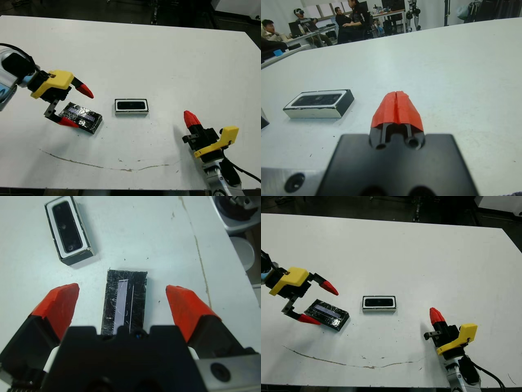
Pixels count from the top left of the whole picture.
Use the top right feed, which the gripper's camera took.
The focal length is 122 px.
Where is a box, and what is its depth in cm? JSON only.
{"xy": [320, 107], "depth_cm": 17.9}
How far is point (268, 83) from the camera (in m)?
0.39
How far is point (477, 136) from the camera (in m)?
0.12
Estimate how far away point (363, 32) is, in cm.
199.6
